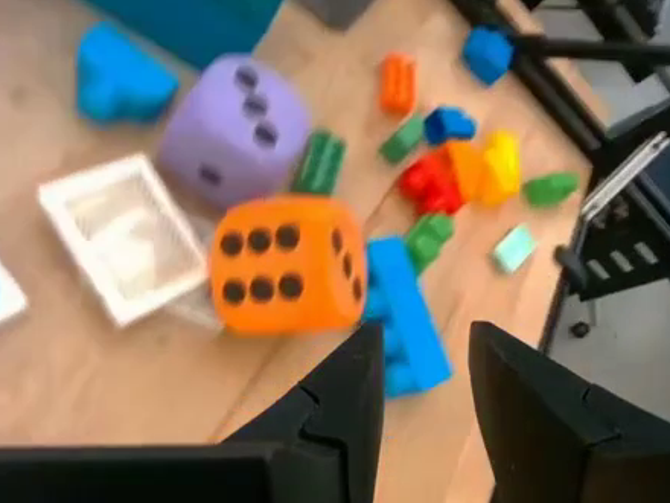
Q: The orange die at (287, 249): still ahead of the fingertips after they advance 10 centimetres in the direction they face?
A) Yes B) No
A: A) Yes
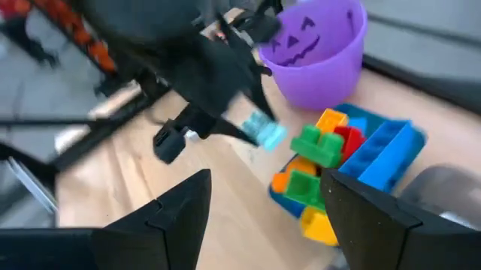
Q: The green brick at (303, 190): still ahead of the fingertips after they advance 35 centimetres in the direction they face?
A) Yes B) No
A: B) No
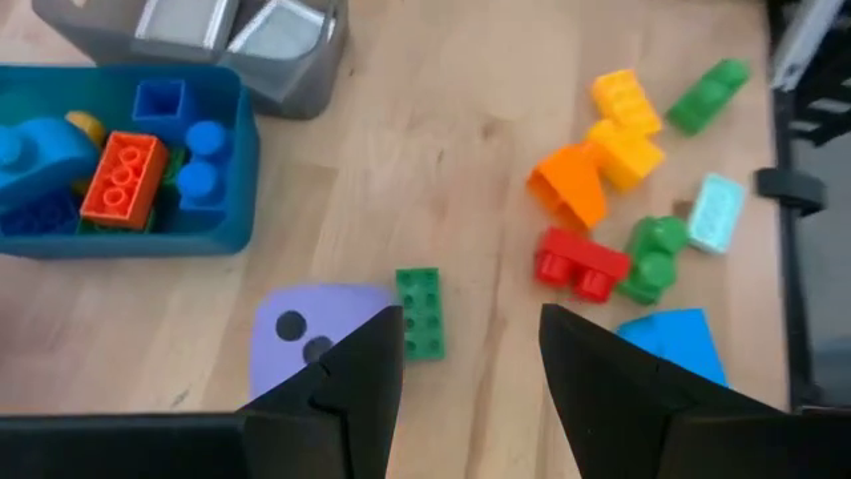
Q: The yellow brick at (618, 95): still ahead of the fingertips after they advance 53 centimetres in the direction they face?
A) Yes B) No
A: B) No
